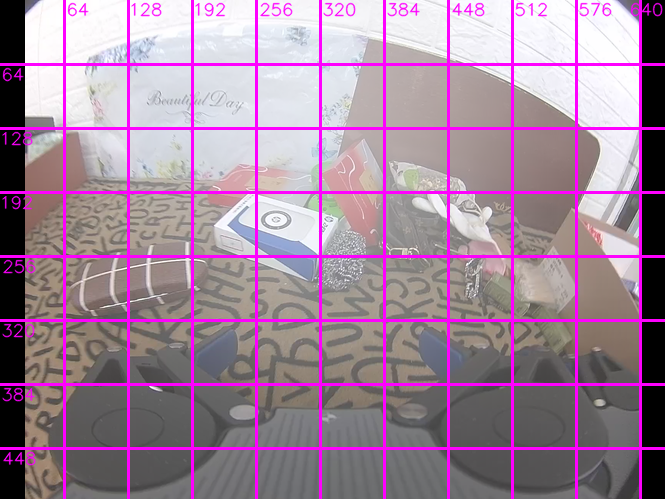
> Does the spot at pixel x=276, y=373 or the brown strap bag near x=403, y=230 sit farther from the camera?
The brown strap bag near x=403, y=230
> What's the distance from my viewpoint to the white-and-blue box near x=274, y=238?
Approximately 0.280 meters
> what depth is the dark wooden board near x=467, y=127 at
Approximately 0.358 meters
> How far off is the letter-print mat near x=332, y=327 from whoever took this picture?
Approximately 0.254 meters
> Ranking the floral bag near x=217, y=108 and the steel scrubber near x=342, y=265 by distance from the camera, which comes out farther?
The floral bag
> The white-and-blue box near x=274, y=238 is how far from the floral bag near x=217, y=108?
Approximately 0.246 meters
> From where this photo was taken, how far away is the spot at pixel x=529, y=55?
Approximately 0.287 meters
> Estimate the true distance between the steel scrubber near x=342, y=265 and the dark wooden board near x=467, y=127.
Approximately 0.295 meters
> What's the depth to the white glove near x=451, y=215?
Approximately 0.345 meters
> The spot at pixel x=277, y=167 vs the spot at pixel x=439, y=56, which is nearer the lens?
The spot at pixel x=439, y=56
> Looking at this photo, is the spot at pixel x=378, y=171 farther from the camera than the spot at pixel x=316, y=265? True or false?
True
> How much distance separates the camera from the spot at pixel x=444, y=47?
Approximately 0.310 meters
